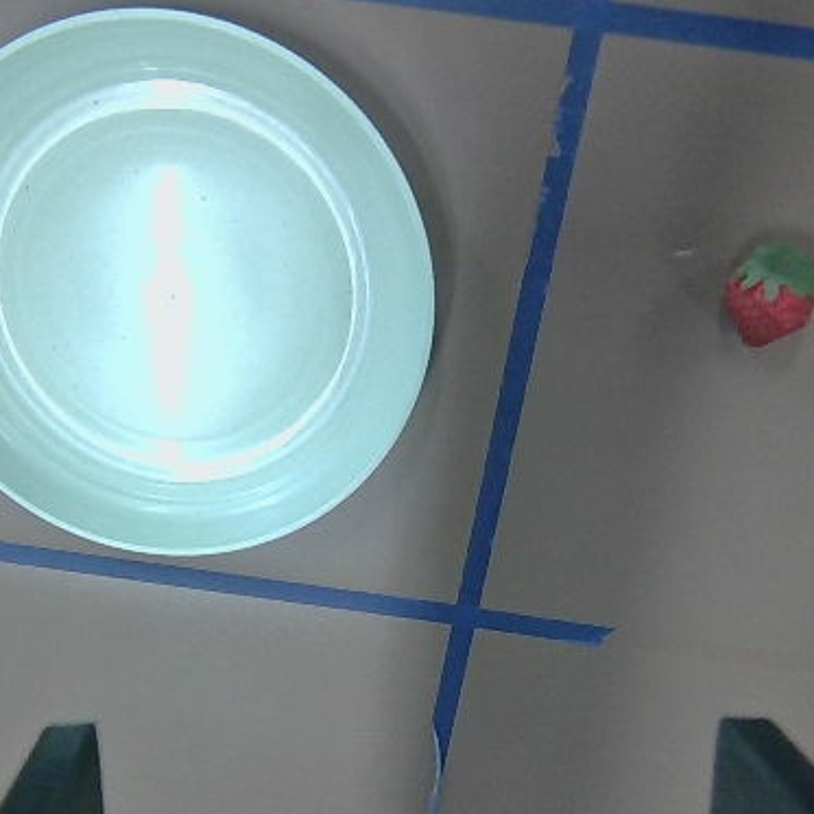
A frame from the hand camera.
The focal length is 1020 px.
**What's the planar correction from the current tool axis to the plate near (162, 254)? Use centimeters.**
Left 7.9 cm and up 8.1 cm.

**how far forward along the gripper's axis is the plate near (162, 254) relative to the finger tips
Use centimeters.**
About 23.5 cm.

